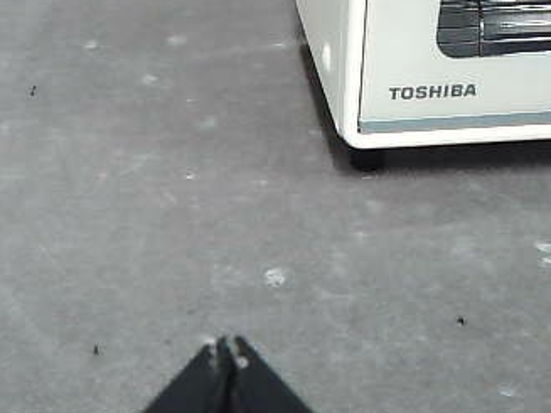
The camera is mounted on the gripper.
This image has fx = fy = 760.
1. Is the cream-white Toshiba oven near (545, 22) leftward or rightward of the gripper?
Right
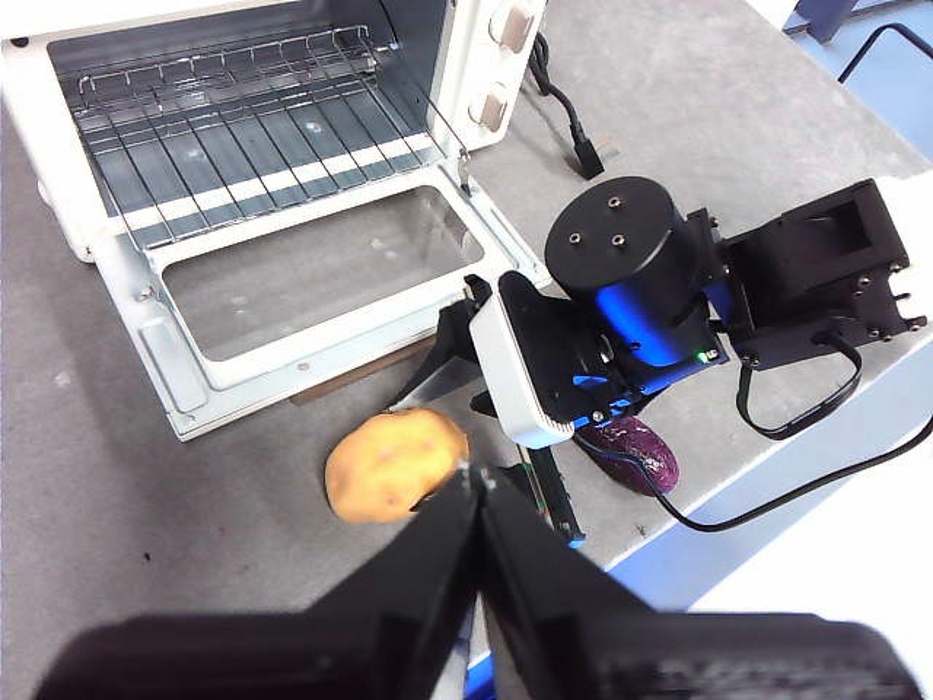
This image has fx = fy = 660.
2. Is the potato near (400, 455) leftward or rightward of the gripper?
Left
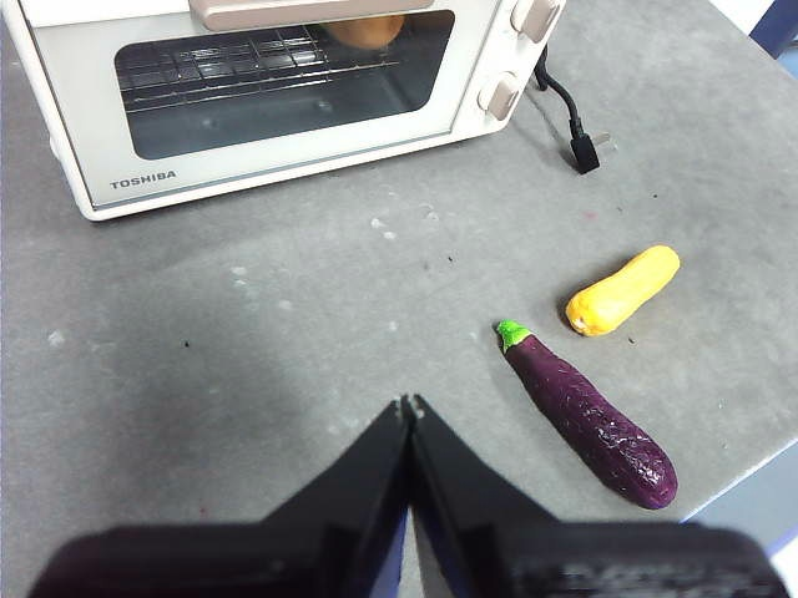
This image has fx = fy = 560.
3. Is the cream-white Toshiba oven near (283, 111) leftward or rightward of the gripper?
Left
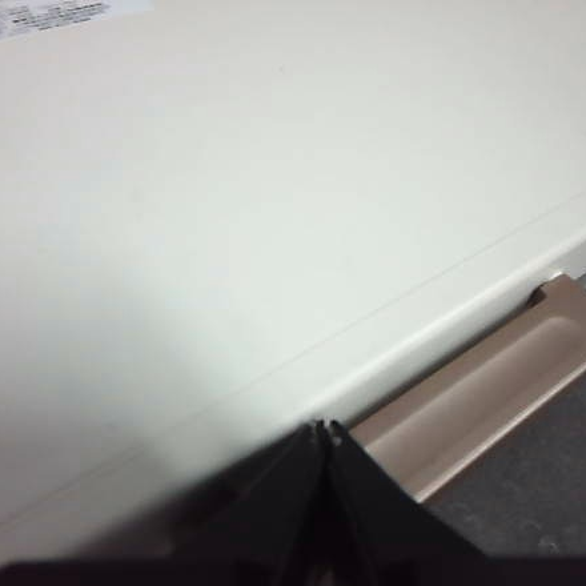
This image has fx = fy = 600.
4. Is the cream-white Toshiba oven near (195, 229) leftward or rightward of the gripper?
Left
